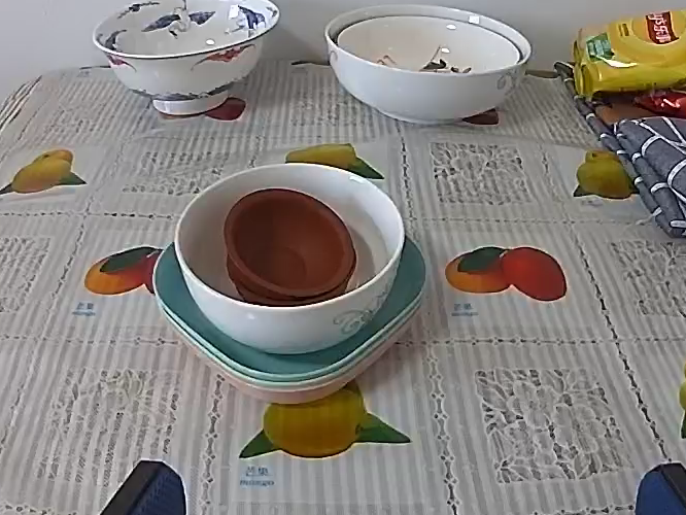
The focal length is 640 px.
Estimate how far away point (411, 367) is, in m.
0.37
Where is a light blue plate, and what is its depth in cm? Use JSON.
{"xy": [177, 305], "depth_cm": 32.9}
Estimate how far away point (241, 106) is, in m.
0.57
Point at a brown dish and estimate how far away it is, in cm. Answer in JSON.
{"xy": [286, 240], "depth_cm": 34.6}
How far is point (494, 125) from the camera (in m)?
0.58
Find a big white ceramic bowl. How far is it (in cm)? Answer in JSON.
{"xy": [195, 68], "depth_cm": 49.0}
